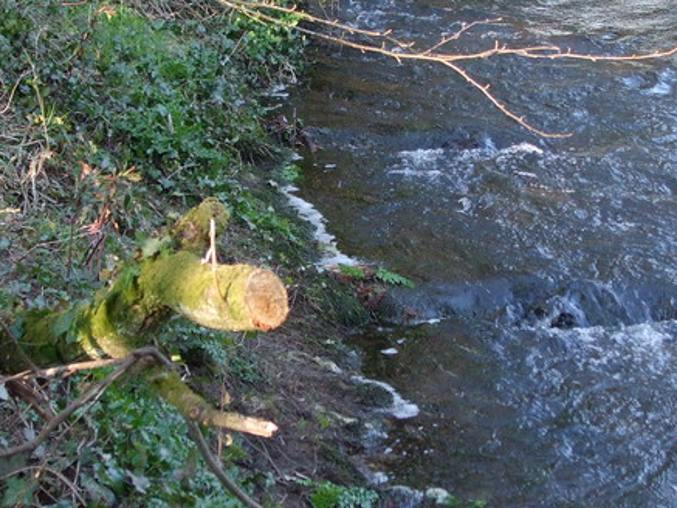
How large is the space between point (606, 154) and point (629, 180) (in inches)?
25.4

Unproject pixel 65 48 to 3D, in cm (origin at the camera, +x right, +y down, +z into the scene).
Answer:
(-198, -149, 874)

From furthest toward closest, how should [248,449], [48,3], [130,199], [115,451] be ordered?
[48,3]
[130,199]
[248,449]
[115,451]

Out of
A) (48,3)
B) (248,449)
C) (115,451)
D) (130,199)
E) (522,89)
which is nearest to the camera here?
(115,451)

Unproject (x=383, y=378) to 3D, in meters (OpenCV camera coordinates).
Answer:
(0.28, 0.77, 7.46)

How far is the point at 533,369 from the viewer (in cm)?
777

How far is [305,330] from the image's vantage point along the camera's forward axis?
25.4ft

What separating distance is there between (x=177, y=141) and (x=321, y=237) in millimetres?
1317

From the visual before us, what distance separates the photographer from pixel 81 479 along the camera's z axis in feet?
15.1

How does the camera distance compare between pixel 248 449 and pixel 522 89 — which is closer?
pixel 248 449

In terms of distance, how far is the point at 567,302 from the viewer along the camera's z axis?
8.62m

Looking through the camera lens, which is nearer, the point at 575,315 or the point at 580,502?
the point at 580,502

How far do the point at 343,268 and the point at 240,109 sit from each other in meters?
2.67

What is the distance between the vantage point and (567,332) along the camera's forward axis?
834 centimetres

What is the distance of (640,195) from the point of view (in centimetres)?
1031

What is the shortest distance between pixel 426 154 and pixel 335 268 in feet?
9.40

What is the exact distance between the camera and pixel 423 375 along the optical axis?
7.54 metres

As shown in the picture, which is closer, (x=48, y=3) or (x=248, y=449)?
(x=248, y=449)

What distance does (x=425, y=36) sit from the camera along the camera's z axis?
1382cm

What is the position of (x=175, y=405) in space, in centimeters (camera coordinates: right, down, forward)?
(-46, 43, 345)

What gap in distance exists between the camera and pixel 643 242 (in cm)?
948

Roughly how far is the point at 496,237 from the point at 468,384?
222cm

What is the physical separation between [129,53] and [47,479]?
18.0 feet
